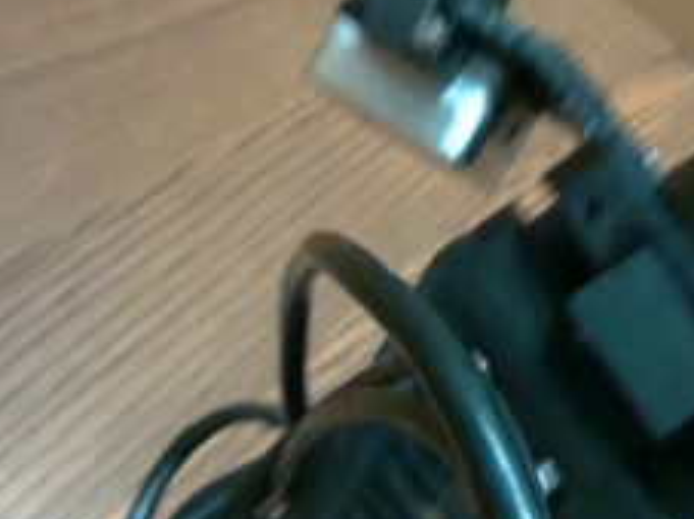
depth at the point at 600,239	15.2 cm
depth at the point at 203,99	59.8 cm
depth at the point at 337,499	18.0 cm
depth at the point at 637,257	14.7 cm
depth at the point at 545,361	16.1 cm
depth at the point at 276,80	63.2 cm
